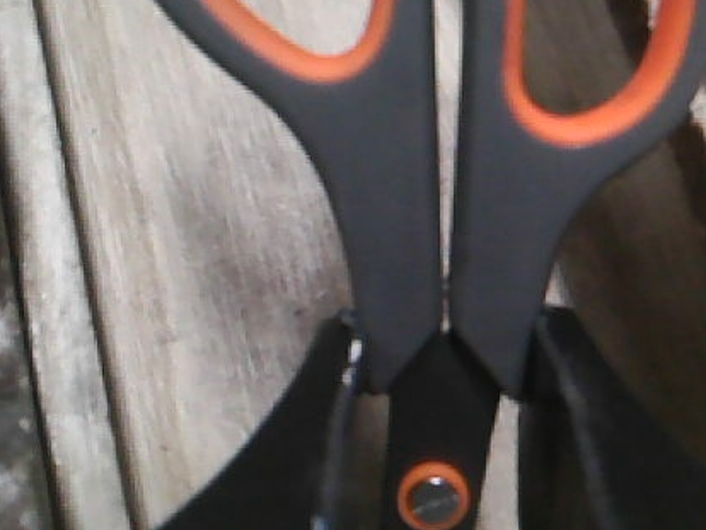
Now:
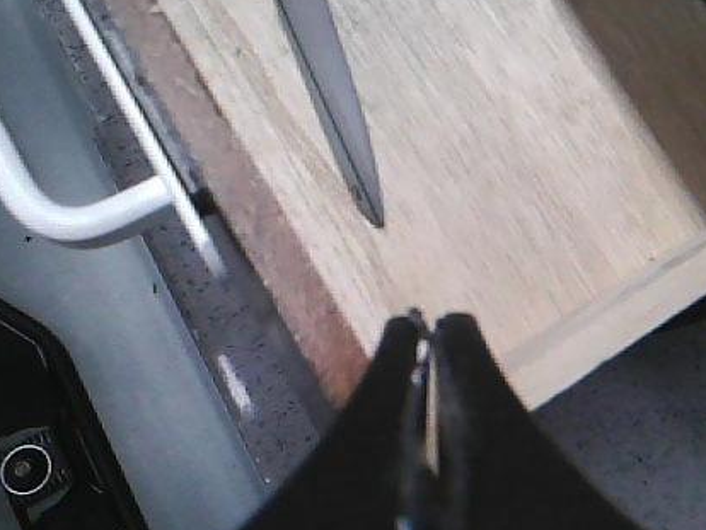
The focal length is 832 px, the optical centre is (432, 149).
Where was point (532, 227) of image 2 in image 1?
out of view
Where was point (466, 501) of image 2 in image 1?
on the gripper
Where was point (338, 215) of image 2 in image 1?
out of view
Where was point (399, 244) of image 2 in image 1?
out of view
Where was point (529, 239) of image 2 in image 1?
out of view
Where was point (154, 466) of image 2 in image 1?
out of view
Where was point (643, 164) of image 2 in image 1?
out of view
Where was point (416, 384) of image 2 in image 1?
on the gripper
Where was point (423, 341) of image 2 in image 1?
on the gripper
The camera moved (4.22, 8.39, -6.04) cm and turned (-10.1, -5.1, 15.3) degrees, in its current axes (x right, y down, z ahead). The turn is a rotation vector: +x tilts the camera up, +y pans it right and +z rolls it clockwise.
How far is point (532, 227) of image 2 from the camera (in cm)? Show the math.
In image 1: out of view, so can't triangulate
Depth by eye ≈ 23.4 cm
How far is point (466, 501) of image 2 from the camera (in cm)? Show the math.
In image 1: it moves with the camera, so can't triangulate
Depth by eye ≈ 7.2 cm
